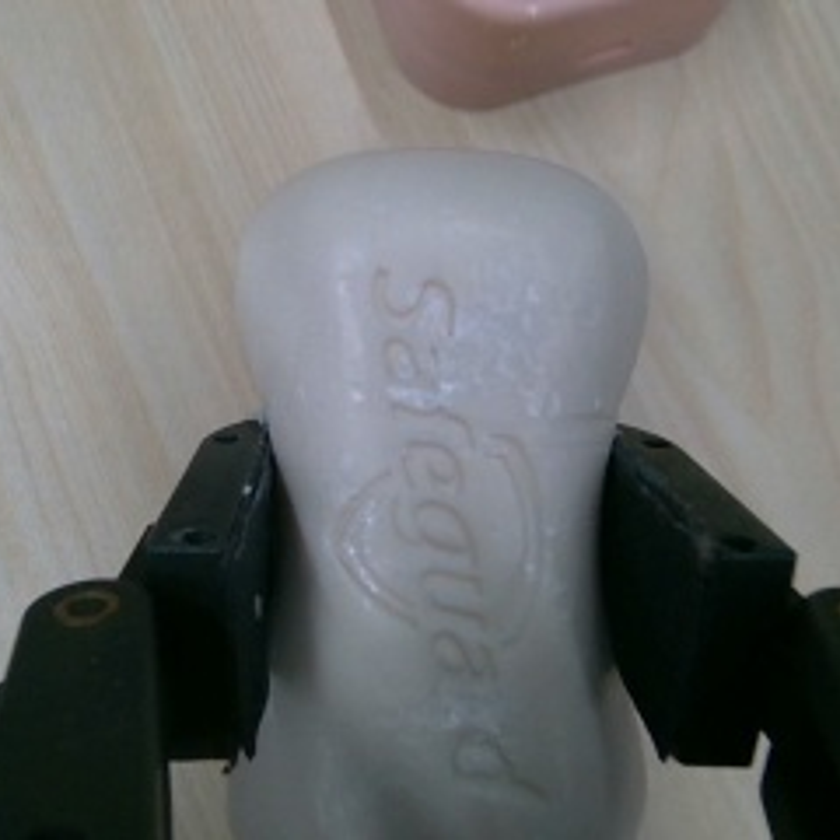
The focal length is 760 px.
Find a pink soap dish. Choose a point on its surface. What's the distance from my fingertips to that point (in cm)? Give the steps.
Where the fingertips would meet: pixel (415, 463), depth ≈ 11.2 cm
Pink soap dish: pixel (484, 50), depth ≈ 16.0 cm
Ahead = object depth − fingertip depth = 16.0 − 11.2 = 4.8 cm
Right of the fingertips ≈ 1.8 cm
Down from the fingertips ≈ -8.4 cm
Straight-line distance = √(ahead² + right² + down²) = √(4.8² + 1.8² + (-8.4)²) = 9.8 cm
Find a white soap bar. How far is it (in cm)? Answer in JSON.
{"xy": [442, 271], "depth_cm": 6.9}
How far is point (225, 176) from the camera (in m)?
0.173
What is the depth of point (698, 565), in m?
0.064
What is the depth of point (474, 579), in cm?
6.9
